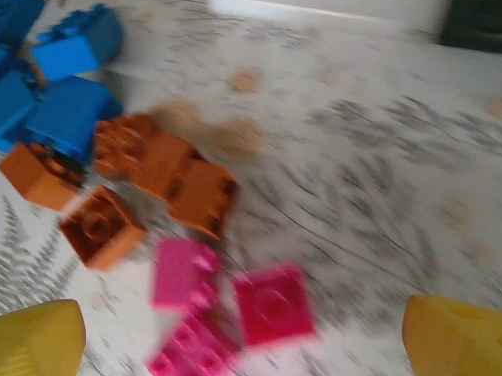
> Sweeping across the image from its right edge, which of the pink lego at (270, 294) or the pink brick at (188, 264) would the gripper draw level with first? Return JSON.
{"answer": "the pink lego"}
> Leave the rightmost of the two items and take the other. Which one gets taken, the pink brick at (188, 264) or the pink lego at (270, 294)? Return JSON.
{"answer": "the pink brick"}
